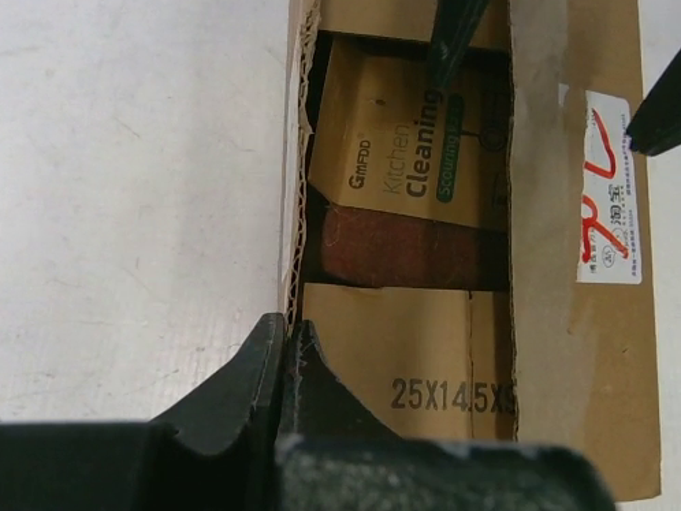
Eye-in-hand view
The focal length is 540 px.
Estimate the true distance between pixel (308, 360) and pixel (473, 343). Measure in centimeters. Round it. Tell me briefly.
About 12cm.
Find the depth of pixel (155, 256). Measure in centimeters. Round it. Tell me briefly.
Roughly 29cm.
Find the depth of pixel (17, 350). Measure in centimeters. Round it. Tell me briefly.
Around 27cm.
